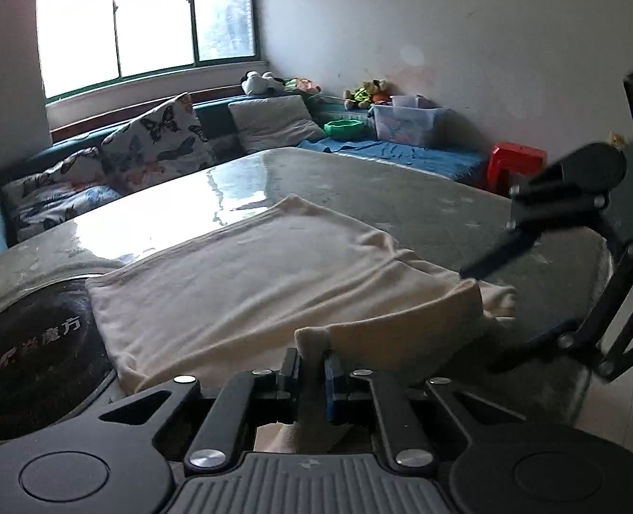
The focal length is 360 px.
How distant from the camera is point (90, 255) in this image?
0.384 m

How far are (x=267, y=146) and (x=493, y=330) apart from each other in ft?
6.992

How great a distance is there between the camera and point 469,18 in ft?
5.261

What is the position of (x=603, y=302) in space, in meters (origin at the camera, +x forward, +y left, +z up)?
(0.139, -0.151, -0.022)

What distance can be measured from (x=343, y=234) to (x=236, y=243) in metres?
0.115

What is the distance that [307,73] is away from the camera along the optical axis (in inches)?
106.27

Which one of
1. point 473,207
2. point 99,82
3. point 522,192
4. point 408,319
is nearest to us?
point 408,319

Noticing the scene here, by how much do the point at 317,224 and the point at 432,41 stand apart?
210.8 centimetres

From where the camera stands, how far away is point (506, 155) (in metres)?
1.516

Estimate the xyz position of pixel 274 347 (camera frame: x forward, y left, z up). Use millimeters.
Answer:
(218, 27, -57)

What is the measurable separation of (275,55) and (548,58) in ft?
7.624

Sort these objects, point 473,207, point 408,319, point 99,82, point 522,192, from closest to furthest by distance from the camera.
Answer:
point 408,319 → point 522,192 → point 473,207 → point 99,82

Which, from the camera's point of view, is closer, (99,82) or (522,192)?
(522,192)

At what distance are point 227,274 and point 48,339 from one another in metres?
0.188

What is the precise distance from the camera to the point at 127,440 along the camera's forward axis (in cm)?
5.8

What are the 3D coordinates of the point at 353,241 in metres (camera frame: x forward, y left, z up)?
(0.358, -0.038, 0.016)

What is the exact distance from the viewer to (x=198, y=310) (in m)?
0.274

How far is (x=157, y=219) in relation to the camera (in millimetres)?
464

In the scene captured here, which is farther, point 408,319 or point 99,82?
point 99,82

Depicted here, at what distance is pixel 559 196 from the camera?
7.62 inches

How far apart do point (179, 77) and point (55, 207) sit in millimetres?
1670

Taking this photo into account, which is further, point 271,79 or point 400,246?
point 271,79

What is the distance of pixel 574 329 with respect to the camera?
15.2 centimetres
